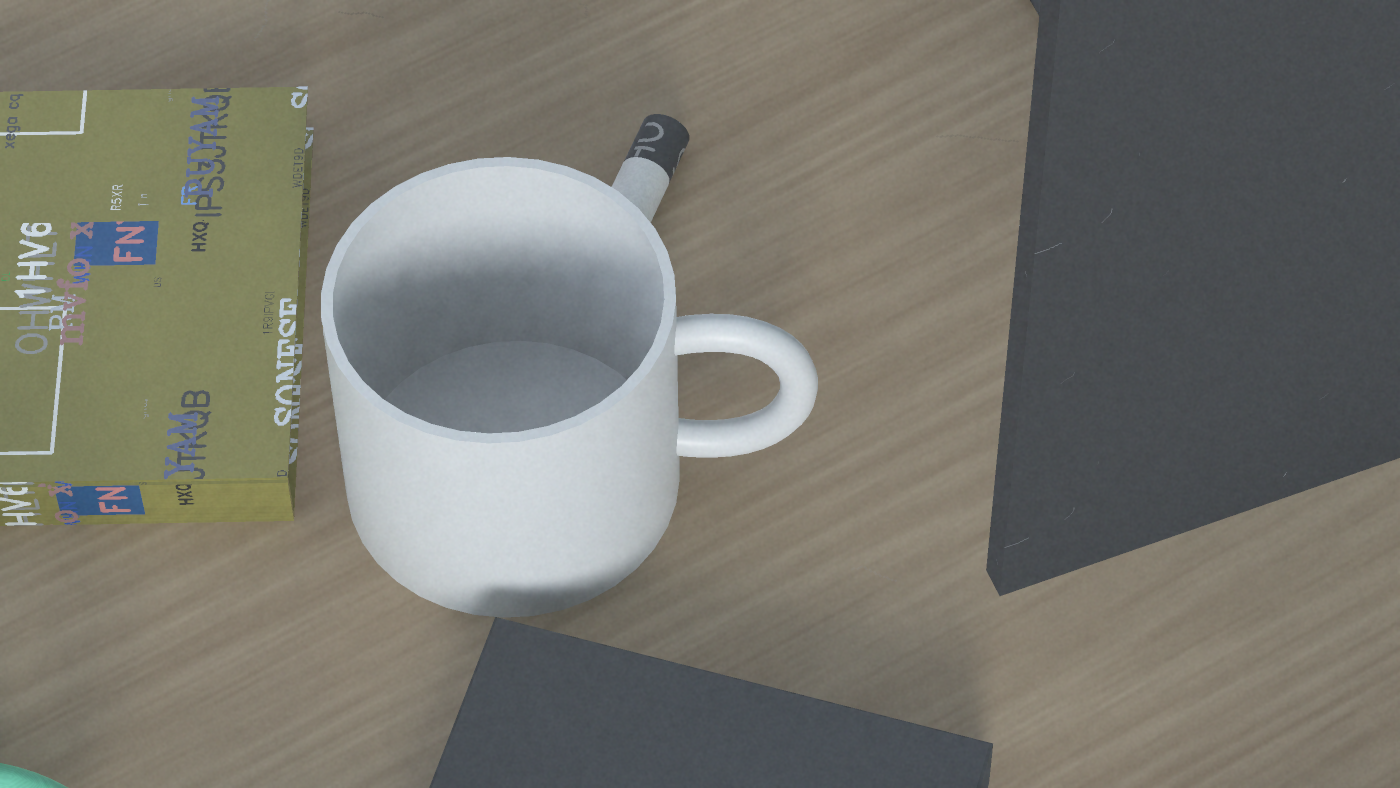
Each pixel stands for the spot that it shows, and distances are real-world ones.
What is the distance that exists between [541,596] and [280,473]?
0.254 feet

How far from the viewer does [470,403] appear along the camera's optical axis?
109.3cm

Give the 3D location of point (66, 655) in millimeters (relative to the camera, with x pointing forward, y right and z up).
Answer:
(1053, -167, -69)

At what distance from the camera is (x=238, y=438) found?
1.069 m

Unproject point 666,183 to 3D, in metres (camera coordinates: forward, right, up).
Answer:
(1.131, -0.009, 0.060)

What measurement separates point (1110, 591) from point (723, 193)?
169 millimetres

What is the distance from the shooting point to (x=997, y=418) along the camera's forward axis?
1.094 m

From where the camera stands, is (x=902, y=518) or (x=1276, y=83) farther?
(x=902, y=518)

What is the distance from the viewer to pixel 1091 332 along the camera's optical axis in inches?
34.71

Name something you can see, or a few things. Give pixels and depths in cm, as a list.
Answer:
- mug (518, 348): 110.4 cm

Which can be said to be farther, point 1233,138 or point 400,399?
point 400,399

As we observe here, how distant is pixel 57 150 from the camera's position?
3.692 ft

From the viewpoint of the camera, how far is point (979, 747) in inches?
39.75

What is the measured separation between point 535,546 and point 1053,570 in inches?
5.75

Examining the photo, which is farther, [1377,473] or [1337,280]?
[1377,473]

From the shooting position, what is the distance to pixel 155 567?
1068mm

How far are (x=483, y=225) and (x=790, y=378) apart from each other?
94 millimetres

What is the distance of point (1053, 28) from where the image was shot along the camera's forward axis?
79.0 cm
